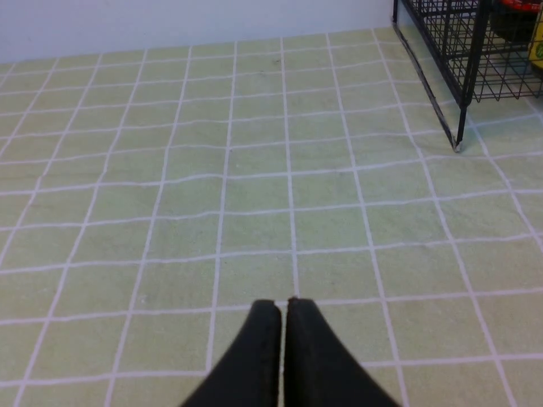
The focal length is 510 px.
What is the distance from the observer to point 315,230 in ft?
1.080

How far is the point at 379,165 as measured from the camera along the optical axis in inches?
14.65

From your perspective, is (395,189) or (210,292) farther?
(395,189)

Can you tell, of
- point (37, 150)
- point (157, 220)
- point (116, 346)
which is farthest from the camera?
point (37, 150)

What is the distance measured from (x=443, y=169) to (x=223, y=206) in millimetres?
157

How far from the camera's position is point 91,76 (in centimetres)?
51.9

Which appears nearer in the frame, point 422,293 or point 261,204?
point 422,293

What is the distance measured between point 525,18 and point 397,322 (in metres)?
0.268

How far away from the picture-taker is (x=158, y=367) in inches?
10.44

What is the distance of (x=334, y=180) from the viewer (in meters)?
0.366

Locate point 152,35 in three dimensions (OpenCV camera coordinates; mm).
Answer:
(-126, -178, 547)

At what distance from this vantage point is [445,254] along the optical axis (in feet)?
0.999

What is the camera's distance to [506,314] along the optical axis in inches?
10.64

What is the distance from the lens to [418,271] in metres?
0.297

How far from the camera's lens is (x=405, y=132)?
400 mm

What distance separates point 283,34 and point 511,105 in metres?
0.247

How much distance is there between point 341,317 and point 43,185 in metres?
0.253

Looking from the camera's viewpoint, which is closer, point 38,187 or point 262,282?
point 262,282

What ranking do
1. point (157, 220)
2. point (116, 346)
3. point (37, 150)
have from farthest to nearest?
point (37, 150)
point (157, 220)
point (116, 346)

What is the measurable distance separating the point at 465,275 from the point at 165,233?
0.189m

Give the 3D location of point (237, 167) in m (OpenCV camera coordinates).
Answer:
(-0.025, -0.027, 0.386)

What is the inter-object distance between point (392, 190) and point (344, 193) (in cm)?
3.3

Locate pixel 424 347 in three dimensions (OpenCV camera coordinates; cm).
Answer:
(7.8, 7.4, 26.0)
